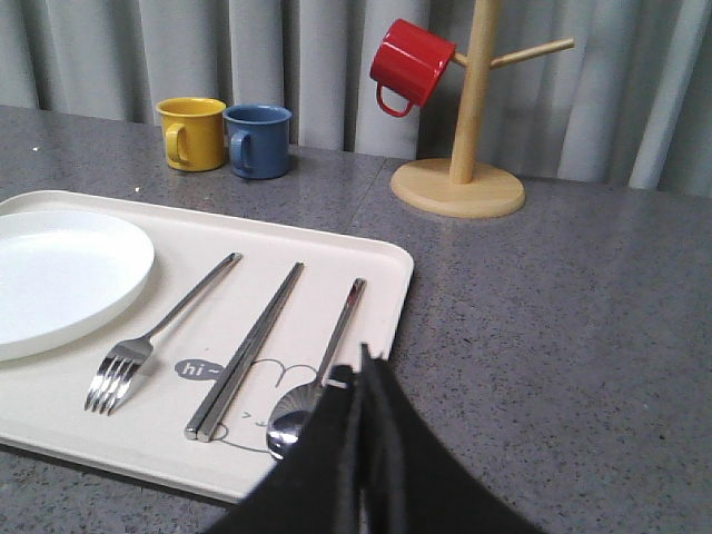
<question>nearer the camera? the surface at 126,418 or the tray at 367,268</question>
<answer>The surface at 126,418 is the nearer one.</answer>
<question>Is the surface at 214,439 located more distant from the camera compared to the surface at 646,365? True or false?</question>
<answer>False.</answer>
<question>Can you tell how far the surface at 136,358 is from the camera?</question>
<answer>I'd estimate 0.327 m.</answer>
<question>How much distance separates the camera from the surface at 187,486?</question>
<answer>Estimated at 0.258 m.</answer>
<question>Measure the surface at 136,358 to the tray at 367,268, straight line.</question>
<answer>Looks like 0.197 m.</answer>
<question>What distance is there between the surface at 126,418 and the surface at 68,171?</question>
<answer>Roughly 0.392 m.</answer>
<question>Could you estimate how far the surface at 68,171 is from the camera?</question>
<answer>It's roughly 0.601 m from the lens.</answer>
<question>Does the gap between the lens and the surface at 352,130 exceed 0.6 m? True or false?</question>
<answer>True.</answer>
